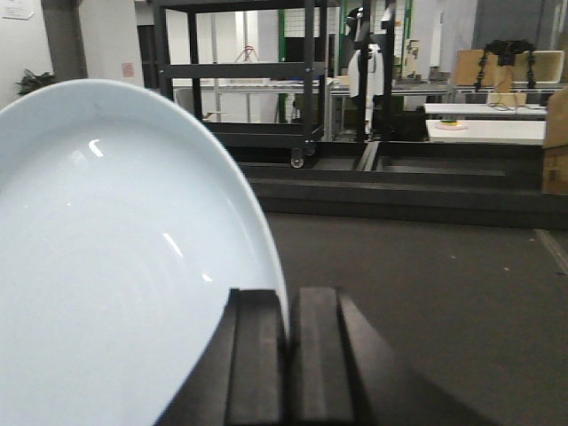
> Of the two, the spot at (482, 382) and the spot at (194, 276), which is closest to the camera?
spot at (194, 276)
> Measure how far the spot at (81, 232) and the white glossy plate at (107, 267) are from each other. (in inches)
0.8
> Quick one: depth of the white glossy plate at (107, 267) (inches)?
6.8
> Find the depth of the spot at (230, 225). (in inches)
6.3
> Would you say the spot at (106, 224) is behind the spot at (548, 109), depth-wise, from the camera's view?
no
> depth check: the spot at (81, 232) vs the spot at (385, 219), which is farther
spot at (385, 219)
